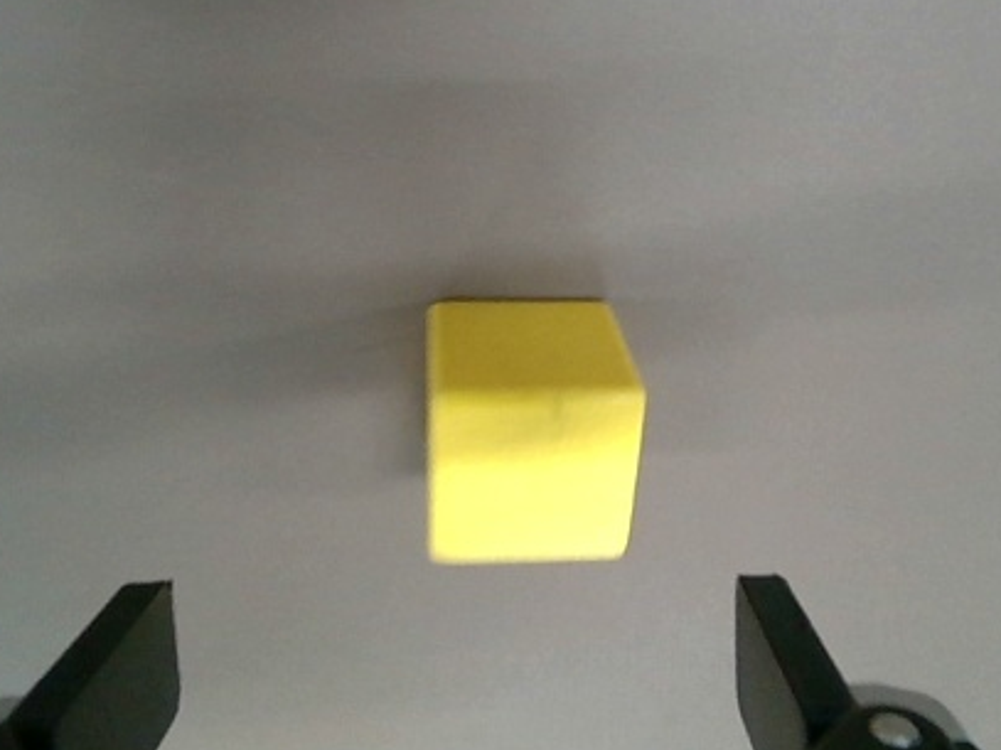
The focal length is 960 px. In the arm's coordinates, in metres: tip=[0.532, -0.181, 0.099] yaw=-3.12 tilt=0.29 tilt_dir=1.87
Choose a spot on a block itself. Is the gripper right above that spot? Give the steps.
Block itself: at (534, 429)
Going straight down, the gripper lands at: (449, 425)
Gap right in the image ≈ 0.019 m
Gap up in the image ≈ -0.002 m
Image right, in the arm's axes = (cos(yaw), sin(yaw)) = (cos(-3.12), sin(-3.12)) = (-1.000, -0.022)
Image up, in the arm's axes = (-sin(yaw), cos(yaw)) = (0.022, -1.000)
Move = gap right * image right + gap up * image up = 0.019 * (-1.000, -0.022) + (-0.002) * (0.022, -1.000) = (-0.019, 0.002) m
Goal = tip + move = (0.532, -0.181) + (-0.019, 0.002) = (0.513, -0.179) m
Distance to move = sqrt((-0.019)^2 + 0.002^2) = 0.019 m
Lined up (within 0.02 m)? 0.019 < 0.02, so yes
